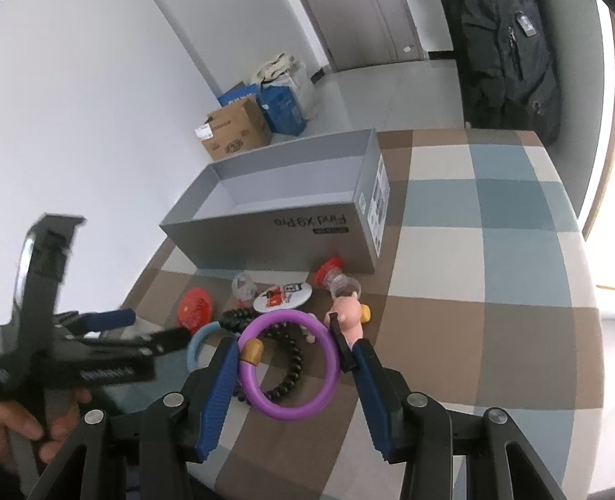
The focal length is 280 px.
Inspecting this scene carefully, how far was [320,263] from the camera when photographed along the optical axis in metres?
0.198

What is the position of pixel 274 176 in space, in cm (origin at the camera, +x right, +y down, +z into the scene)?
(-3.2, -7.3, 27.2)

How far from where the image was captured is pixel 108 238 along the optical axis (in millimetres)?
858

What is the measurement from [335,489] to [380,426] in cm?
7.5

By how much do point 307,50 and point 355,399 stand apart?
100.10 inches

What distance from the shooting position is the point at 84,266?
78.1cm

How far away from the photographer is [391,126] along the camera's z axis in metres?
1.183

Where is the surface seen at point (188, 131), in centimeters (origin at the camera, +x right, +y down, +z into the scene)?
(-52.7, -54.3, 111.4)

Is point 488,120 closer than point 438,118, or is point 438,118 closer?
point 488,120

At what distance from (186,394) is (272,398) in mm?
86

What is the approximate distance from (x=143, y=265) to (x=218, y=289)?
0.957m

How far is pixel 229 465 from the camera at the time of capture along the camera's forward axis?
0.415ft

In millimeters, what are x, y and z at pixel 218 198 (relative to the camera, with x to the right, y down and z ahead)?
(-97, -57, 295)

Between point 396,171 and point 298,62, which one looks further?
point 298,62

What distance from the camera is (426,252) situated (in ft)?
0.602

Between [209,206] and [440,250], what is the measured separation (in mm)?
225

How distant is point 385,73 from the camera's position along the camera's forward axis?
1.777 m

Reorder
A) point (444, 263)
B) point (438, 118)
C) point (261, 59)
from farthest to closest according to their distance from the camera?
1. point (261, 59)
2. point (438, 118)
3. point (444, 263)

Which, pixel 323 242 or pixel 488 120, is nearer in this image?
pixel 323 242

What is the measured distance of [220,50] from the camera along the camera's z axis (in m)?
1.224

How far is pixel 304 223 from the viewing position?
0.561 feet

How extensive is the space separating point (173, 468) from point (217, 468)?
11.9cm

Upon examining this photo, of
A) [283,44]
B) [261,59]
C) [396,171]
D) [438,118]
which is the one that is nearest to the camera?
[396,171]
